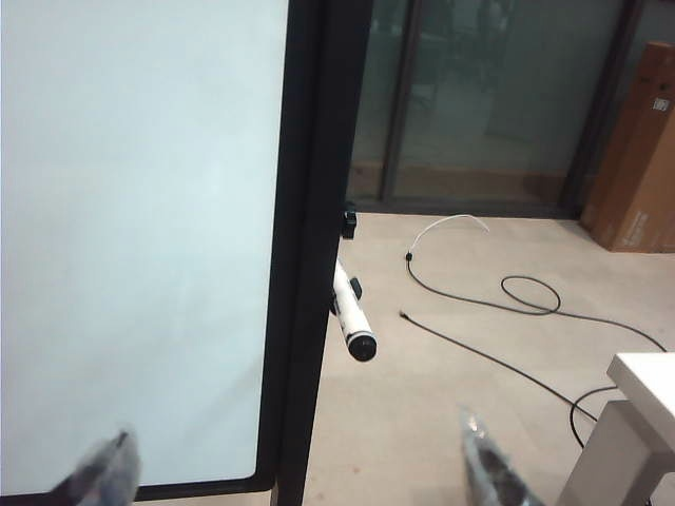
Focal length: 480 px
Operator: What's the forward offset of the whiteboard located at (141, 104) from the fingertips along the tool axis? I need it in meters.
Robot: 0.167 metres
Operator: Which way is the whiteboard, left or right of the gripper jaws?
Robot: left
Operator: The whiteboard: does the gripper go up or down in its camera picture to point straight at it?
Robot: up
